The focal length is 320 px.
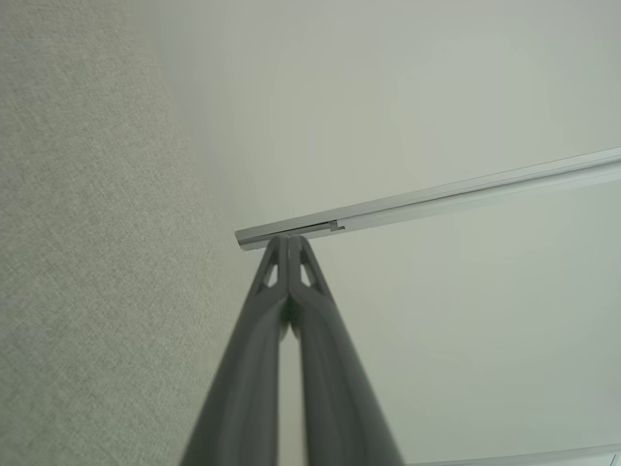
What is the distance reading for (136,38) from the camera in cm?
29.9

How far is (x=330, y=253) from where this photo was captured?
31.41 inches

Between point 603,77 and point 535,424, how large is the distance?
1.018 metres

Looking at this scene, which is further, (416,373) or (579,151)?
(416,373)

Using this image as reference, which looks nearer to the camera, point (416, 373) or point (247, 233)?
point (247, 233)

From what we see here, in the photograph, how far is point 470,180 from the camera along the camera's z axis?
2.271 ft

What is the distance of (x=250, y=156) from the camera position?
2.269 feet

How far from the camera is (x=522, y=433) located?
40.08 inches

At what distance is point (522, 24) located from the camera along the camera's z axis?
1.825ft

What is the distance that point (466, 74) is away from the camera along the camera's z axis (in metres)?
0.598

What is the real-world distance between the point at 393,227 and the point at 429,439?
0.831m

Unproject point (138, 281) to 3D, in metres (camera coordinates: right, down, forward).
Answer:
(-0.126, 0.035, 0.226)

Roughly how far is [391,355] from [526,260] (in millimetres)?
436

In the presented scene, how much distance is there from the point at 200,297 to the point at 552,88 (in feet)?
2.387

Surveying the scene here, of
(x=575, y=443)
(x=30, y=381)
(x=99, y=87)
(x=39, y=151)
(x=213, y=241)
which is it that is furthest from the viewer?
(x=575, y=443)

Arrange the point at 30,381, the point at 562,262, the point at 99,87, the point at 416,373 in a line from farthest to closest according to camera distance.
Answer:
the point at 416,373 → the point at 562,262 → the point at 99,87 → the point at 30,381

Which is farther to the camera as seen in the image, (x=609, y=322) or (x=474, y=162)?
(x=609, y=322)

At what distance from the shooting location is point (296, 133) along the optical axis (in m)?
0.663

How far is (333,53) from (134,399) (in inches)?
24.27

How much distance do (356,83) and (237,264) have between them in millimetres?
432

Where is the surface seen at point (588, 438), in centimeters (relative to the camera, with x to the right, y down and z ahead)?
(89.8, 66.5, 102.6)

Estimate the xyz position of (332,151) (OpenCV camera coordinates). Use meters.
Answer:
(0.046, -0.174, 0.678)

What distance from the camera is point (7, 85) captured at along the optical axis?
15.9 centimetres
